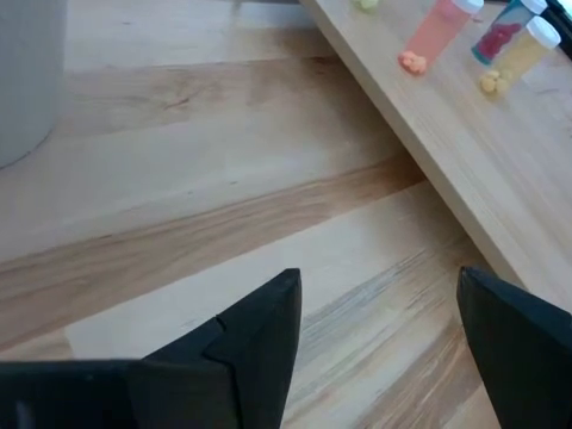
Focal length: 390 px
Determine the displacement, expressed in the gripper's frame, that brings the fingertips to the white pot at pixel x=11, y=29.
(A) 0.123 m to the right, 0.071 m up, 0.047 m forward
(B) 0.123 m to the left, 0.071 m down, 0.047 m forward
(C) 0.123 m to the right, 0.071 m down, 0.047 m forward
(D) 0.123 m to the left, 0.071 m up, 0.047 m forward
(D)
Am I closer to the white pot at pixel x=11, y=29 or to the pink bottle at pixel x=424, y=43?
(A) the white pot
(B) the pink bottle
(A)
